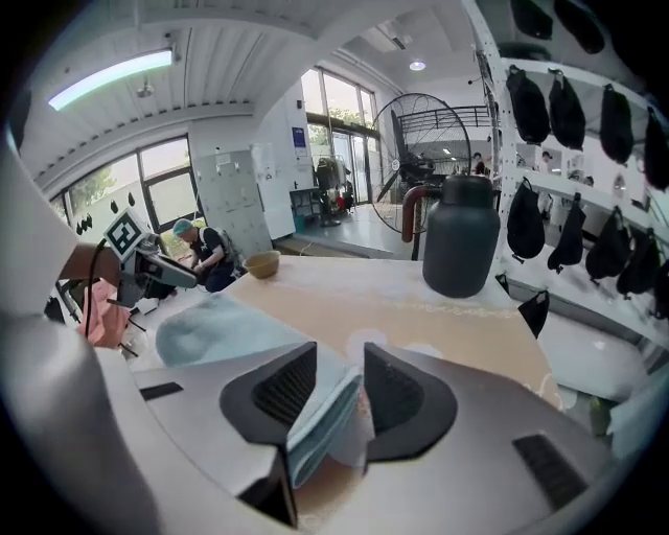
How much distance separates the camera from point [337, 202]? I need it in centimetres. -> 380.0 centimetres
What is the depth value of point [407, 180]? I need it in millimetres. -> 808 millimetres
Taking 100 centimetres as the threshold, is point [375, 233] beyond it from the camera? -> yes
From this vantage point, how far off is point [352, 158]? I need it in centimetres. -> 438.0 centimetres
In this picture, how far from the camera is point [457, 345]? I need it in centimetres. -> 18.3 centimetres
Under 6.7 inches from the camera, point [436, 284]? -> no
